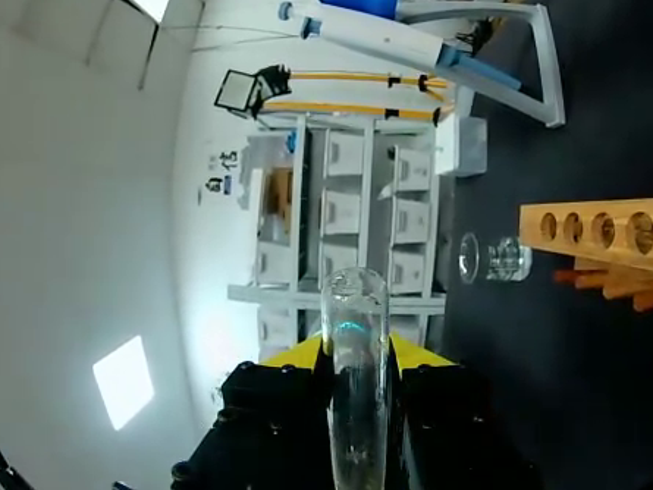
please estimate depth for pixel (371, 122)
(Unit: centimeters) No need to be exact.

Around 174 centimeters.

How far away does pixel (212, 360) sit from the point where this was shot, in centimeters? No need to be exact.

Close to 268 centimeters.

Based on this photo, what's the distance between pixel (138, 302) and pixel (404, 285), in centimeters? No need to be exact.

About 204 centimeters.

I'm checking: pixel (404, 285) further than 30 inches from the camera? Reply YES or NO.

YES

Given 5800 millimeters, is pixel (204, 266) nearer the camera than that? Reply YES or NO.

YES

